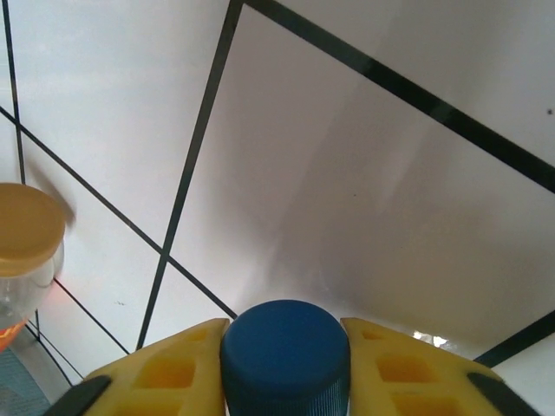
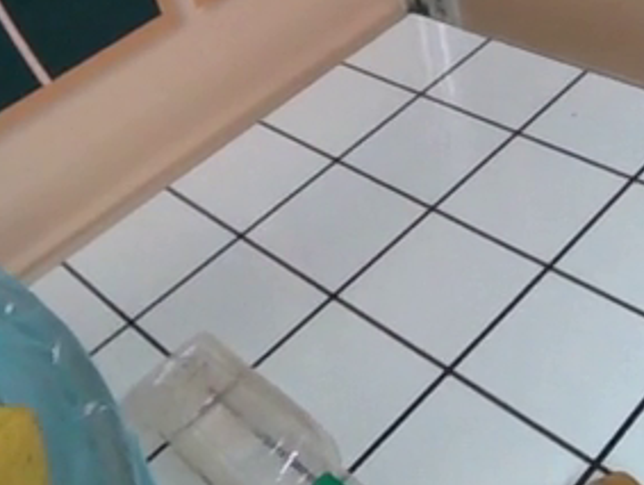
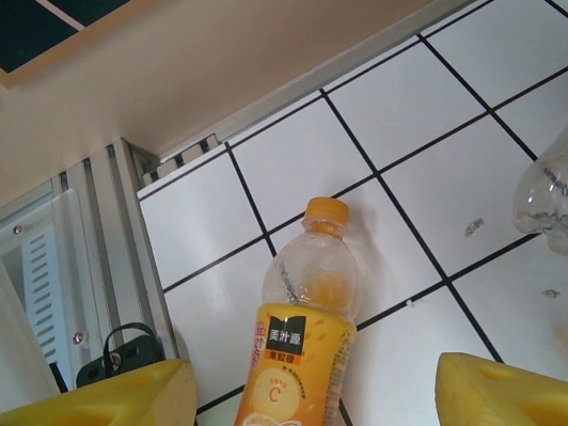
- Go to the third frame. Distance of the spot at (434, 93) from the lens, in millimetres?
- That's 345 mm.
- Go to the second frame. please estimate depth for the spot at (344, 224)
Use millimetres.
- Maybe 653 mm.
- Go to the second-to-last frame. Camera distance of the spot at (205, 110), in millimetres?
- 780 mm from the camera.
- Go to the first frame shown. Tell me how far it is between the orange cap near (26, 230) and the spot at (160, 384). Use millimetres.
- Somewhere around 117 mm.
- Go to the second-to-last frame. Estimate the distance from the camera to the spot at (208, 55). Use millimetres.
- It's roughly 757 mm from the lens.
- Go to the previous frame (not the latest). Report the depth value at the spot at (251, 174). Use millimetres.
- Its depth is about 718 mm.
